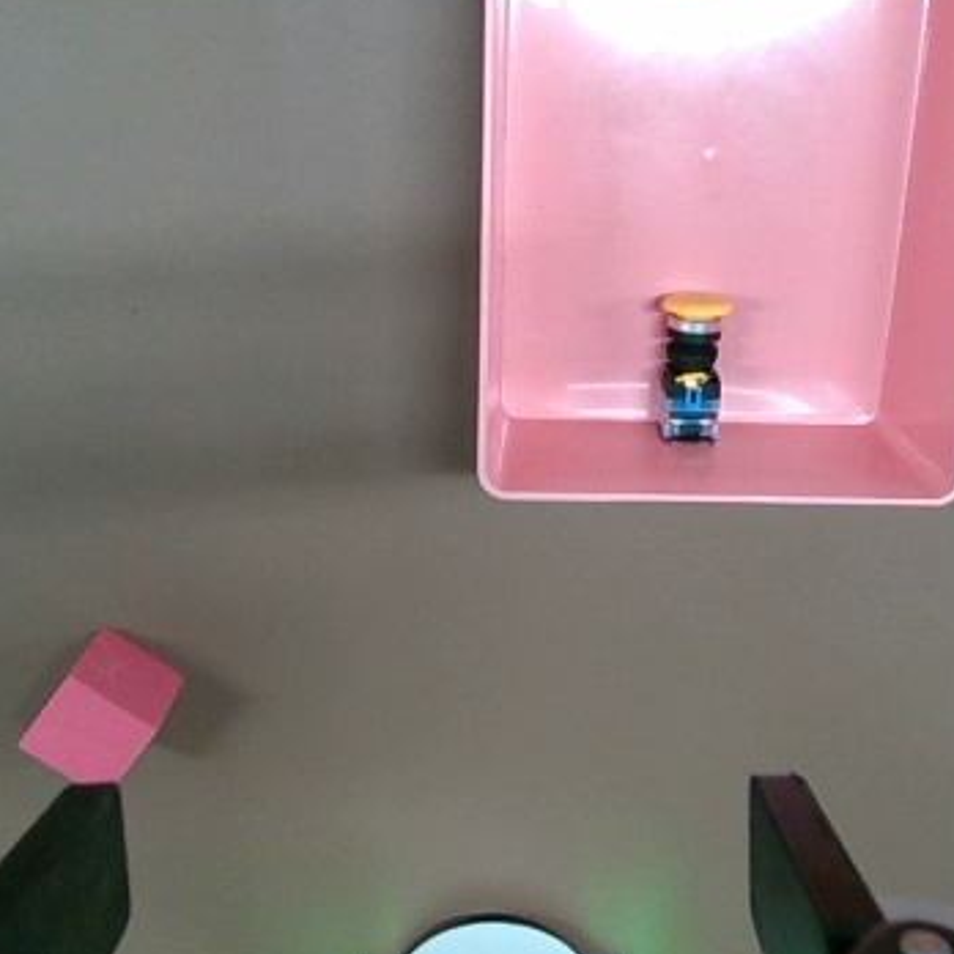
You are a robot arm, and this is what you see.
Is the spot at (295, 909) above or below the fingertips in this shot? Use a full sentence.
The spot at (295, 909) appears below the fingertips in the shot.
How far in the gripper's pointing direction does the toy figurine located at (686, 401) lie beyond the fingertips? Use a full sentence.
Along the gripper's pointing direction, the toy figurine located at (686, 401) lies ahead of the fingertips by 422 mm.
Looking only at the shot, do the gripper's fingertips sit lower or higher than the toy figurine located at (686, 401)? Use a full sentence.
In the shot, the gripper's fingertips appear lower than the toy figurine located at (686, 401).
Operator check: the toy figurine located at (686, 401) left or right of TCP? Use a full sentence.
In the photo, the toy figurine located at (686, 401) is found to the right of the gripper.
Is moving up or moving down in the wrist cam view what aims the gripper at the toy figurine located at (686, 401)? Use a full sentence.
For the fingers to point right at the toy figurine located at (686, 401), the wrist-cam view says move up.
